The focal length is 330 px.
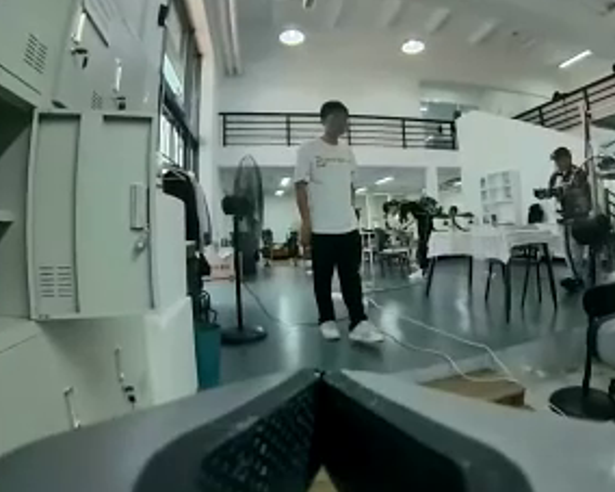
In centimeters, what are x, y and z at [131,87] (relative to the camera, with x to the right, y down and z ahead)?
(-61.3, -53.1, 96.7)

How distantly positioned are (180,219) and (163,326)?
57.7 cm

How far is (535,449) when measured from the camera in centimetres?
5.2

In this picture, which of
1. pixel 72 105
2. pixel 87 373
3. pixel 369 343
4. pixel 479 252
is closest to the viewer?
pixel 72 105

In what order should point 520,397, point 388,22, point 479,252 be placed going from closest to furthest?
point 520,397 < point 479,252 < point 388,22

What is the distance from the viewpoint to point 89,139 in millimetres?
558

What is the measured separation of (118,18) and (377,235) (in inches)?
171.29

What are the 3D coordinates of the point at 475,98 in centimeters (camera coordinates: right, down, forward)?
(306.1, -263.6, 514.0)

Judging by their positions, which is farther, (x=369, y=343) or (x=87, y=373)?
(x=369, y=343)

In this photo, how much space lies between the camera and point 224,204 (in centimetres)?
241.8

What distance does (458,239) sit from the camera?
10.076 feet

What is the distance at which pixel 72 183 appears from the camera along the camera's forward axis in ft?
1.818

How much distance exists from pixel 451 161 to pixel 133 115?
19.056 ft

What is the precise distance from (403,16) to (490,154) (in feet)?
9.751

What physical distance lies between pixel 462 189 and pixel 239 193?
4.766m

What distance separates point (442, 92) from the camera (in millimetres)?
5096

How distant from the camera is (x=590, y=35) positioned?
1.886 metres

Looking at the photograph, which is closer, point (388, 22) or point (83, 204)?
point (83, 204)

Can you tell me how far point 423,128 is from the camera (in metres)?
5.265

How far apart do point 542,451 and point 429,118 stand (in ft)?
19.807

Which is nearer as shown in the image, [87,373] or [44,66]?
[44,66]

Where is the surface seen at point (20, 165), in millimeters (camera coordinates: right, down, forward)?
(-576, -145, 522)

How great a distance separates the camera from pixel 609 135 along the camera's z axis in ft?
6.266
